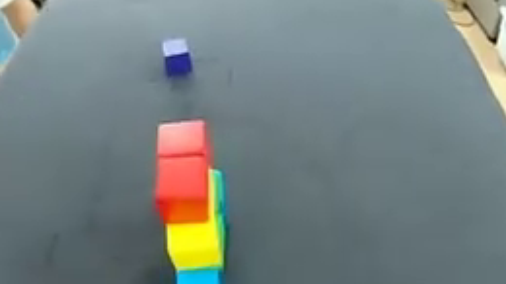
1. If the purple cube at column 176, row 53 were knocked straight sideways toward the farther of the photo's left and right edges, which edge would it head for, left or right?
right
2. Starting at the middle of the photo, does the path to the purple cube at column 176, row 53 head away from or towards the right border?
away from
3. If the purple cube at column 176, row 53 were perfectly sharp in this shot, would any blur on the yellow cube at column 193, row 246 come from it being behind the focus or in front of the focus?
in front of the focus
